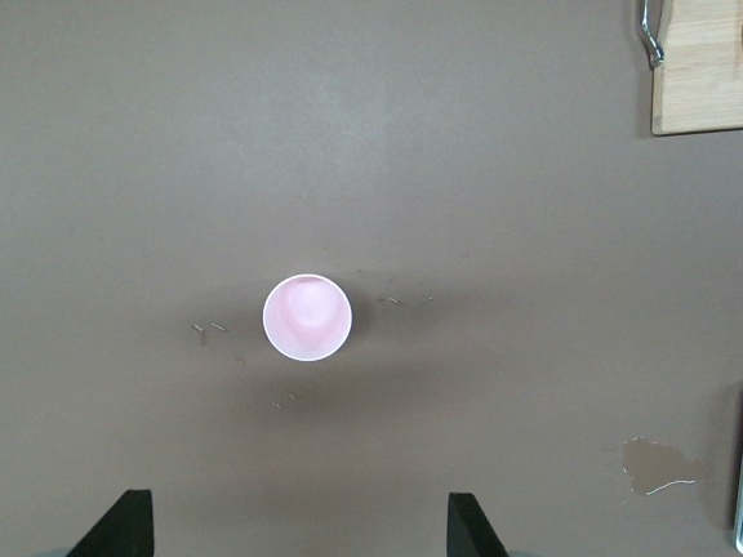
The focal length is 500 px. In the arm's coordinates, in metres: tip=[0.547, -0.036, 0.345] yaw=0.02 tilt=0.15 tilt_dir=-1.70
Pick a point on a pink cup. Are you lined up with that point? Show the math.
Pink cup: at (308, 315)
Spot straight below the gripper: (331, 296)
Offset right in the picture ≈ -0.023 m
Offset up in the picture ≈ -0.020 m
Picture right, in the arm's axes = (cos(yaw), sin(yaw)) = (cos(0.02), sin(0.02)) = (1.000, 0.020)
Picture up, in the arm's axes = (-sin(yaw), cos(yaw)) = (-0.020, 1.000)
Move = offset right · picture right + offset up · picture up = -0.023 · (1.000, 0.020) + (-0.020) · (-0.020, 1.000) = (-0.023, -0.020) m
Target = tip + move = (0.547, -0.036) + (-0.023, -0.020) = (0.524, -0.056) m
Distance to move = √((-0.023)² + (-0.020)²) = 0.030 m
Lined up (within 0.02 m)? 0.030 ≥ 0.02, so no
